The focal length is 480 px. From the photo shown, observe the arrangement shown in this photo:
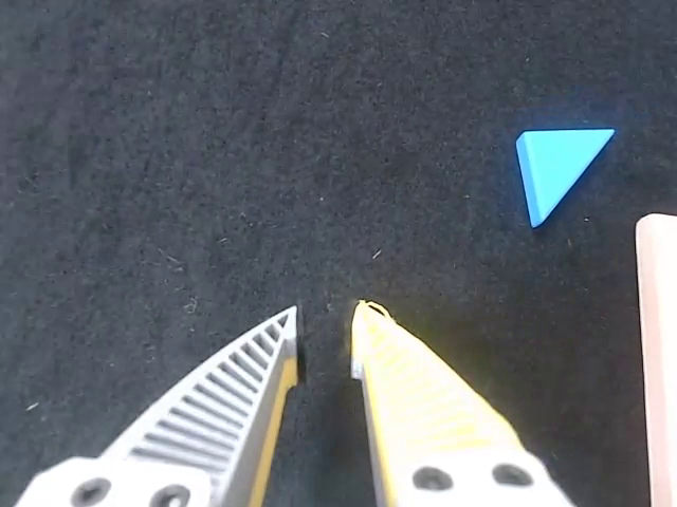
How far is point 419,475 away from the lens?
0.251 ft

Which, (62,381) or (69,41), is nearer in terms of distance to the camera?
(62,381)

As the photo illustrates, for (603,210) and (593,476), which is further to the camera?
(603,210)

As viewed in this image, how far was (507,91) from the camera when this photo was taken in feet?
0.600

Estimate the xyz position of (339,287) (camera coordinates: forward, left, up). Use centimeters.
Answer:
(15.9, -0.4, -1.4)

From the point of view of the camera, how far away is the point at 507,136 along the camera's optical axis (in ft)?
0.582

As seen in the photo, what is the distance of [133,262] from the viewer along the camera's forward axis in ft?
0.524

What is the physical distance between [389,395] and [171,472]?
47mm

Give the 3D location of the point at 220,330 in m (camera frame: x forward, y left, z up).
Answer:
(0.154, 0.034, -0.027)

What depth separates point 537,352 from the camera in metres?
0.155

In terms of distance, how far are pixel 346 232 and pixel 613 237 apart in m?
0.092

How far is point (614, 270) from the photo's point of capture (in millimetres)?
163

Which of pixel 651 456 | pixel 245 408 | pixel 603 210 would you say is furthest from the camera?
pixel 603 210

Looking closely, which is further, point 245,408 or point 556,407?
point 556,407

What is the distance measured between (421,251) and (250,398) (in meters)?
0.087

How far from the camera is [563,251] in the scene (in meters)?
0.165

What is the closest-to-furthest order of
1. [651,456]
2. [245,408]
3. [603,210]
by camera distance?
1. [245,408]
2. [651,456]
3. [603,210]

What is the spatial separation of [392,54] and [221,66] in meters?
0.066

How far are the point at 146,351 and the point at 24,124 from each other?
0.312ft

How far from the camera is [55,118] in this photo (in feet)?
0.572

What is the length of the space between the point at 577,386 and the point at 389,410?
0.281 feet

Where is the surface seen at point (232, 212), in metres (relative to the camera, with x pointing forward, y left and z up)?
(0.166, 0.033, 0.012)

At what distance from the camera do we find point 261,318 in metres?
0.155
